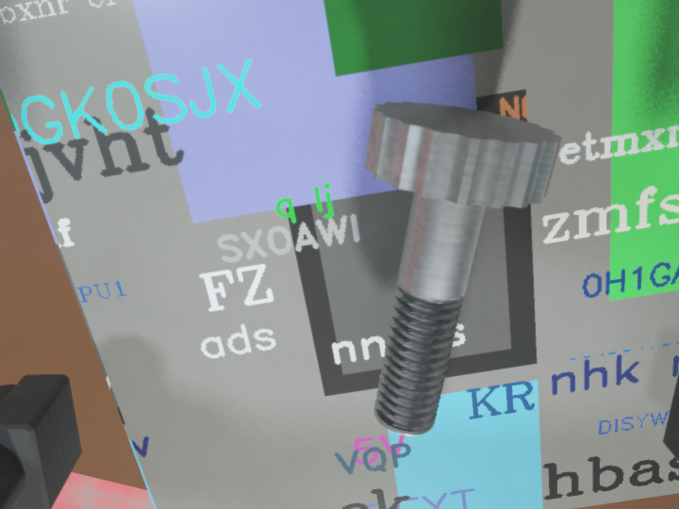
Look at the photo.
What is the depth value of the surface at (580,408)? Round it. 13 centimeters.
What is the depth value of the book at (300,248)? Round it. 12 centimeters.
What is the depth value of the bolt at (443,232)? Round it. 9 centimeters.
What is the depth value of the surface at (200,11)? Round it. 10 centimeters.
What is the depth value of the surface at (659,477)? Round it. 14 centimeters.
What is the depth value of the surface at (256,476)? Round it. 14 centimeters.
